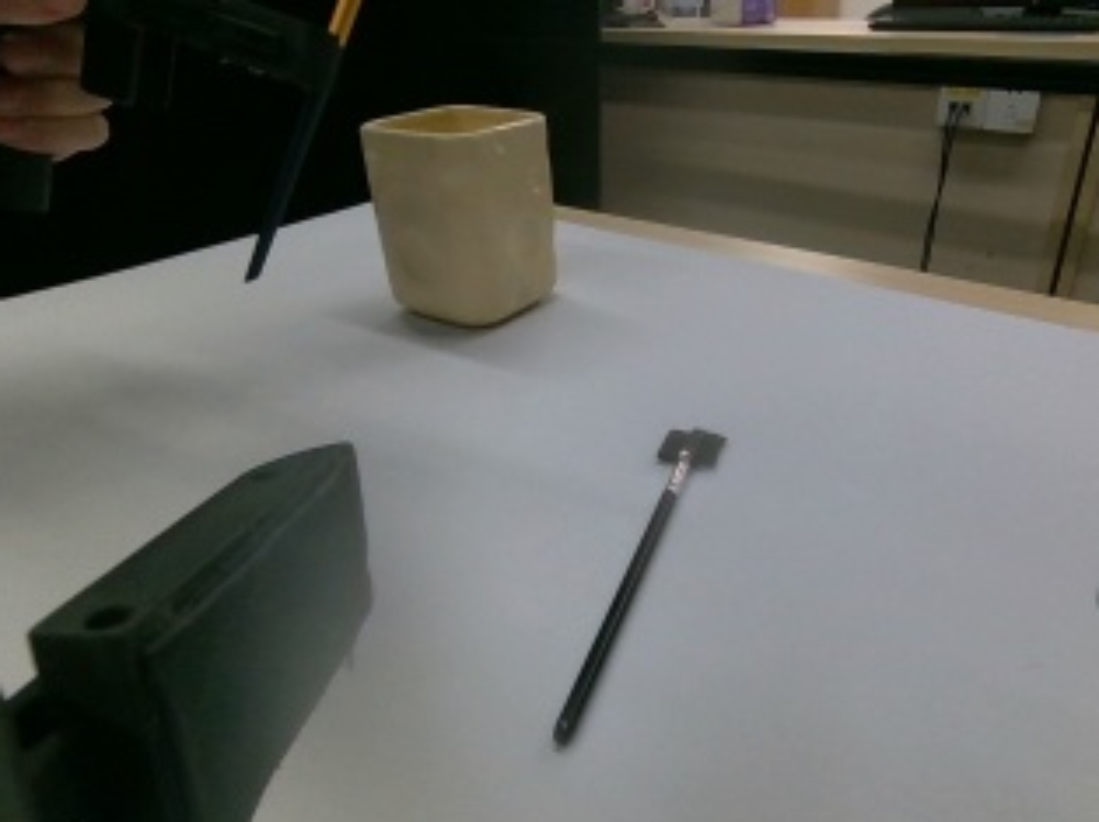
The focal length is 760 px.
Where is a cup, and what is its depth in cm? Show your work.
Location: (456, 208)
Opposite edges: (379, 224), (550, 208)
Span in pixels = √((550 − 379)² + (224 − 208)²) = 172 px
True span ≈ 9.6 cm
Distance = focal length × true span / span in pixels = 760 × 9.6 / 172 = 42.4 cm
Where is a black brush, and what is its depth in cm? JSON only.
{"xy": [631, 578], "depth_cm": 25.5}
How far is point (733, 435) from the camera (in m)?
0.339
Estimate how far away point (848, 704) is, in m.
0.214
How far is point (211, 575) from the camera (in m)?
0.061
